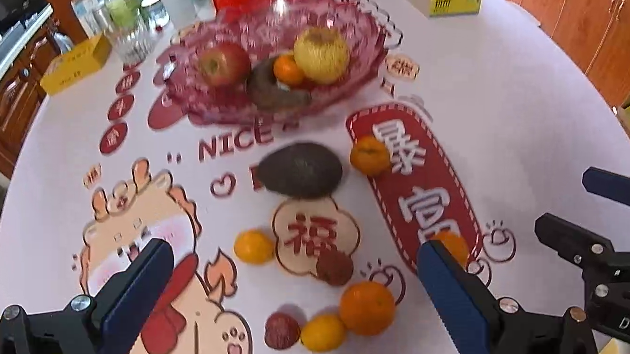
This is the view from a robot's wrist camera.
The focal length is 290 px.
Question: Give me the width of the red apple seen at x=223, y=64, please. Answer in mm. A rough figure will do. Return JSON.
Answer: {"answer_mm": 61}

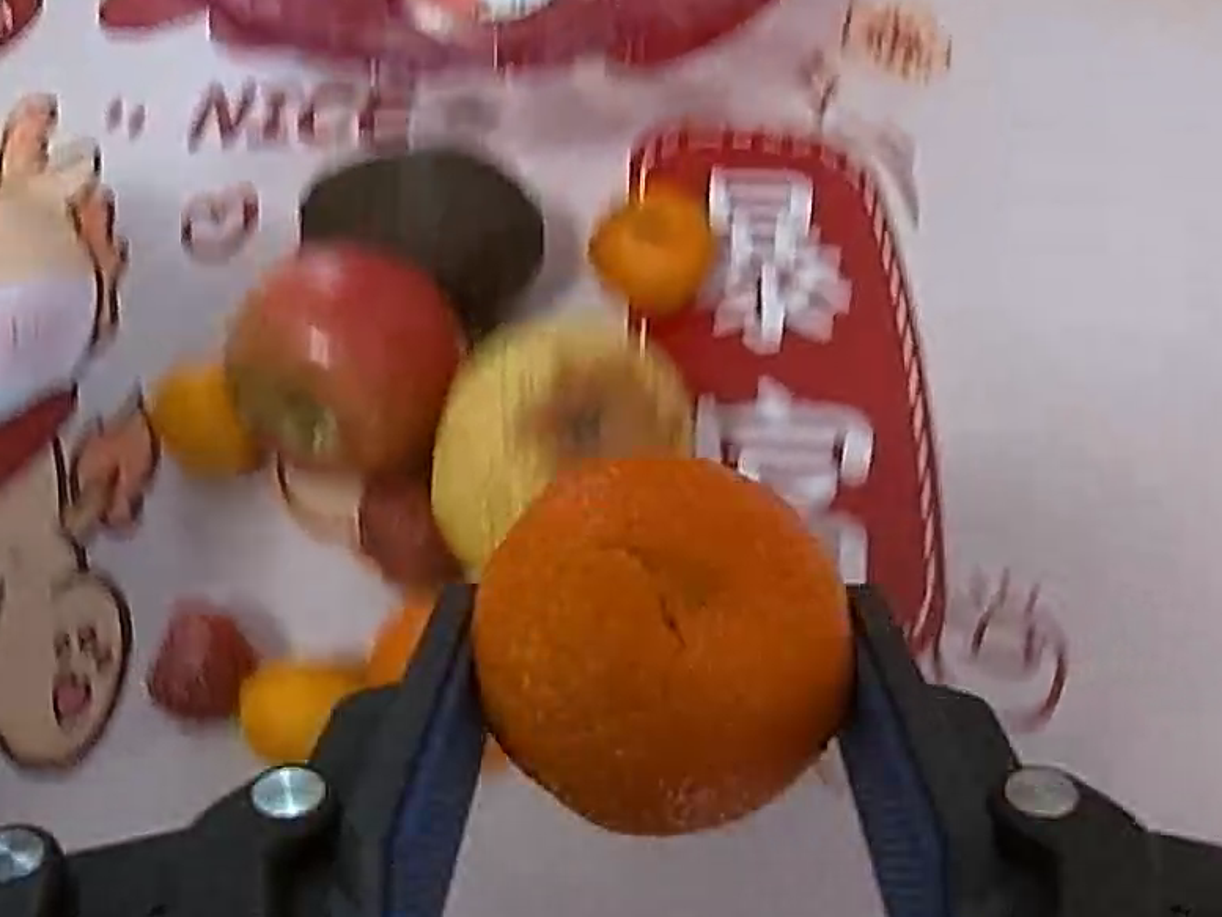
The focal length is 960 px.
Question: Give me the width of the orange seen at x=661, y=620, please. Answer in mm. A rough figure will do. Return JSON.
Answer: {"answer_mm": 42}

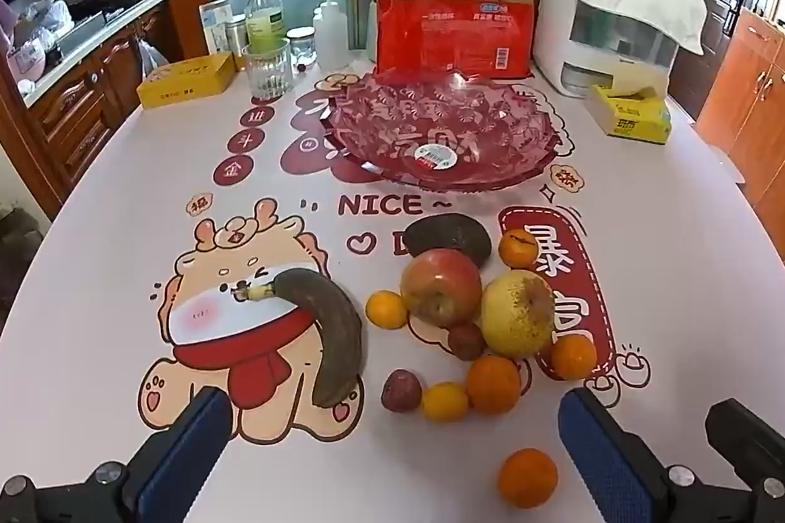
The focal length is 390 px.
Question: Give me the width of the apple seen at x=440, y=283, please. Answer in mm. A rough figure will do. Return JSON.
Answer: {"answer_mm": 63}

